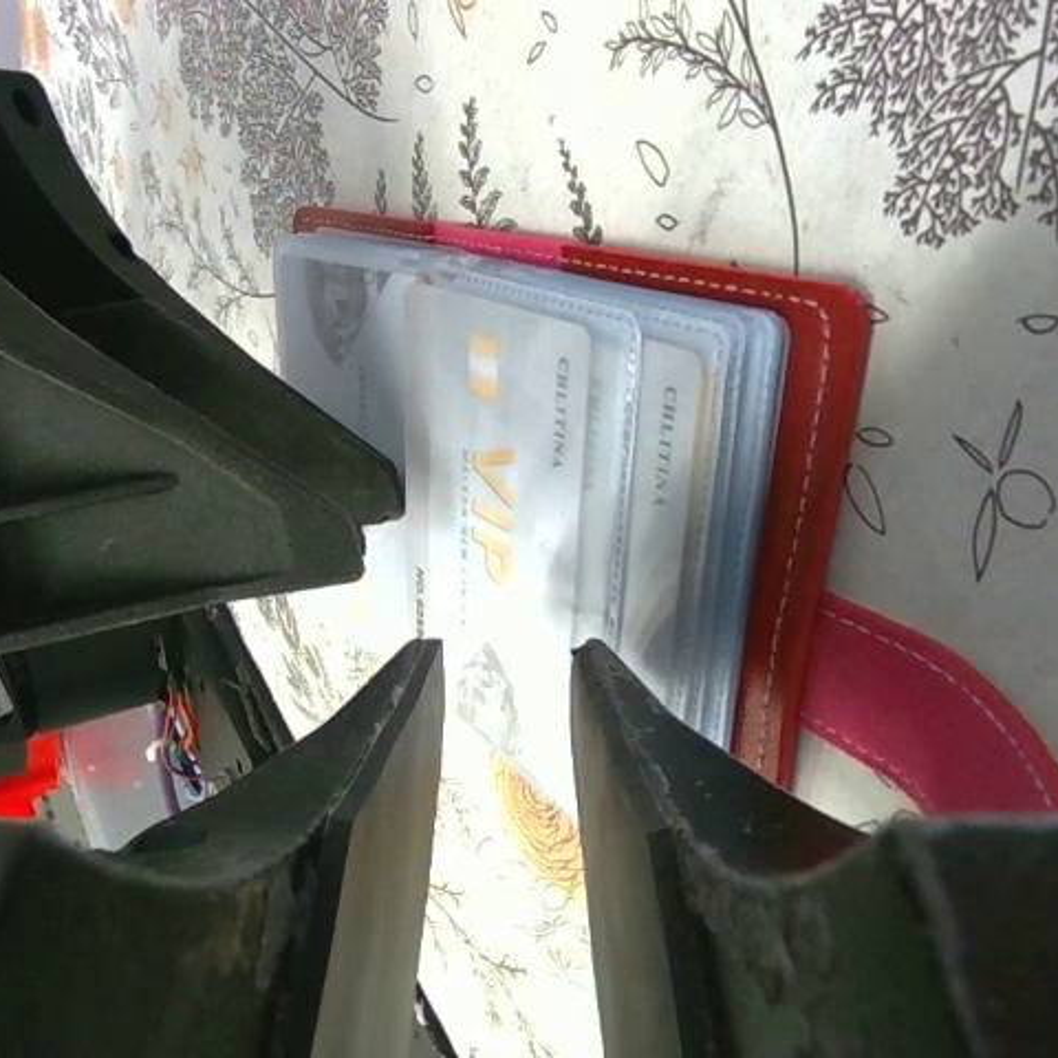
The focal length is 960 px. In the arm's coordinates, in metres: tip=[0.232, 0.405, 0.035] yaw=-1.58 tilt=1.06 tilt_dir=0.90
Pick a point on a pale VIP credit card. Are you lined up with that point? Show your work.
Pale VIP credit card: pixel (503, 353)
Spot straight below the gripper: (643, 615)
Error right in the image: about -0.018 m
Error up in the image: about 0.044 m
Image right, in the arm's axes = (cos(yaw), sin(yaw)) = (cos(-1.58), sin(-1.58)) = (-0.009, -1.000)
Image up, in the arm's axes = (-sin(yaw), cos(yaw)) = (1.000, -0.009)
Move = error right * image right + error up * image up = -0.018 * (-0.009, -1.000) + 0.044 * (1.000, -0.009) = (0.044, 0.018) m
New position = tip + move = (0.232, 0.405) + (0.044, 0.018) = (0.276, 0.423) m
Distance to move = sqrt(0.044^2 + 0.018^2) = 0.048 m
Lined up (within 0.02 m)? 0.048 >= 0.02, so no
